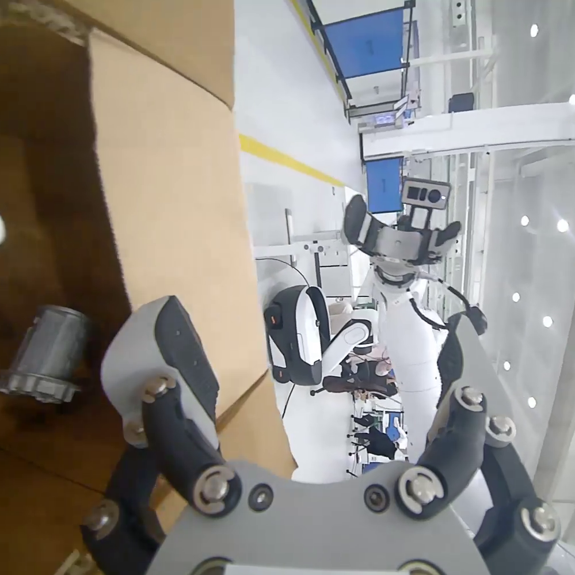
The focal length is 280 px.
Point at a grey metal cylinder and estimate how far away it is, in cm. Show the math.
Position in the image: (48, 357)
Endpoints: (34, 398), (56, 305)
Span in pixels = sqrt((56 - 34)**2 + (398 - 305)**2) = 96 px
Actual span ~ 6.7 cm
Depth = focal length * actual span / span in pixels = 280 * 6.7 / 96 = 19.5 cm
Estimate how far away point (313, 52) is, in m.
3.021
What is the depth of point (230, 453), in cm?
20.6
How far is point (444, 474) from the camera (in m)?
0.063
